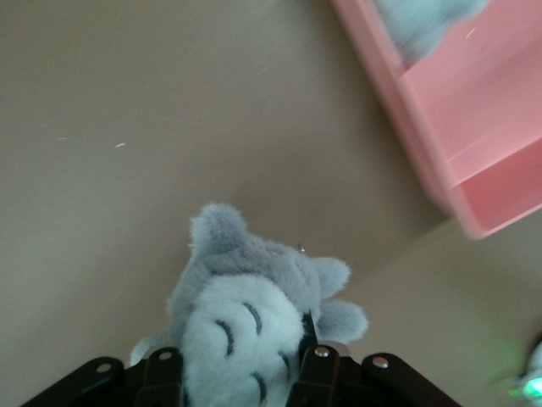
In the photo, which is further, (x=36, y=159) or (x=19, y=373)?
(x=19, y=373)

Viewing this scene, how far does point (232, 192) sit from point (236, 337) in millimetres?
293

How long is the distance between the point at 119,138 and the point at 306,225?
0.812 feet

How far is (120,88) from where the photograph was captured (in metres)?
0.362

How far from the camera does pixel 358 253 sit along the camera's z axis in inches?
17.04

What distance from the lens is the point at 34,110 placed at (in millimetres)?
367

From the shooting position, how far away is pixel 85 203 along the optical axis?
0.402 meters

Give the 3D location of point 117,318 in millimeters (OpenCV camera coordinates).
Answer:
(-217, 158, 454)

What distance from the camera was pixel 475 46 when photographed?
0.356 meters

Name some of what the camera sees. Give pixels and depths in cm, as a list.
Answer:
- grey plush toy (250, 313): 12.7 cm

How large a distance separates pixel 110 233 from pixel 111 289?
0.270 feet

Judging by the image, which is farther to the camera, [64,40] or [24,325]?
[24,325]

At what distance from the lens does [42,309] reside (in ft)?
1.463

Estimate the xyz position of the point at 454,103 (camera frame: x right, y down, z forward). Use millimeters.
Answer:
(209, -117, 374)

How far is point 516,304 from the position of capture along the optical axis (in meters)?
0.465

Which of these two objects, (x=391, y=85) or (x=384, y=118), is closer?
(x=391, y=85)

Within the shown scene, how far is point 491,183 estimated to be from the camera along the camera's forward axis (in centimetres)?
37.5

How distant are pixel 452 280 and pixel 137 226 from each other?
0.428 m
